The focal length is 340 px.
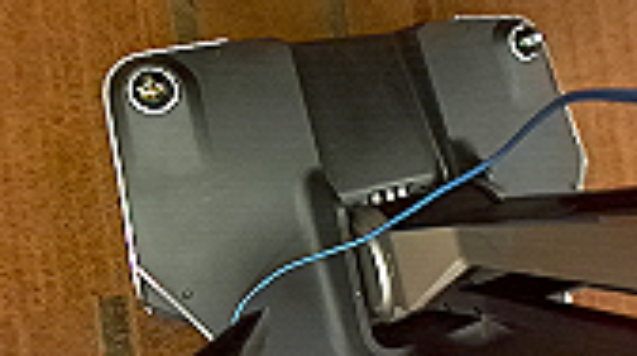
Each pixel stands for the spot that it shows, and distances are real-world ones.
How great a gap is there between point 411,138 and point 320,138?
0.133m

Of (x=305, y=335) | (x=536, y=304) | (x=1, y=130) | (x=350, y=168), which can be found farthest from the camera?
(x=1, y=130)

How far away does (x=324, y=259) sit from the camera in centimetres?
39.3

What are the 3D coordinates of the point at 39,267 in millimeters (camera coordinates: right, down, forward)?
(-484, 155, 597)

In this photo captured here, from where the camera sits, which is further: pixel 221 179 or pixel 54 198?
pixel 54 198

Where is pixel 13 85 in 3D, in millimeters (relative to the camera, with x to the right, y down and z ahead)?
(-536, -164, 603)

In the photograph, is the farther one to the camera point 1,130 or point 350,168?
point 1,130

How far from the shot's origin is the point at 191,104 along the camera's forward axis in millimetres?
404

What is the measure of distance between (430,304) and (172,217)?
0.281 m

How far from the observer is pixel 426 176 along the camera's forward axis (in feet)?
1.577

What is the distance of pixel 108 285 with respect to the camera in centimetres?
62.0

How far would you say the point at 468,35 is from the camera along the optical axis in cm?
51.4

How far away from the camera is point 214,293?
0.377 m

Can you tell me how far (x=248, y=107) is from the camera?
42.2cm

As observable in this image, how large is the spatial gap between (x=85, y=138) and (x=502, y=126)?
70.5cm

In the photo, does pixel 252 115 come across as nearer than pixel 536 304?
No

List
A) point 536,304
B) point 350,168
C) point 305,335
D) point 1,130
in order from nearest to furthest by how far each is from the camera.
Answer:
point 536,304
point 305,335
point 350,168
point 1,130

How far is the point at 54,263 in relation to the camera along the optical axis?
60.3cm

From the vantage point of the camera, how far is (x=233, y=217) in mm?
395

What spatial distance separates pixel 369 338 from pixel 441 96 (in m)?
0.336

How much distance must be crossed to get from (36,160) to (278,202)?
19.49 inches

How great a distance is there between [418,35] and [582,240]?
398 millimetres

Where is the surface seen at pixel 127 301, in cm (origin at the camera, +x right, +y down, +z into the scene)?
(-34.8, 22.5, 62.6)
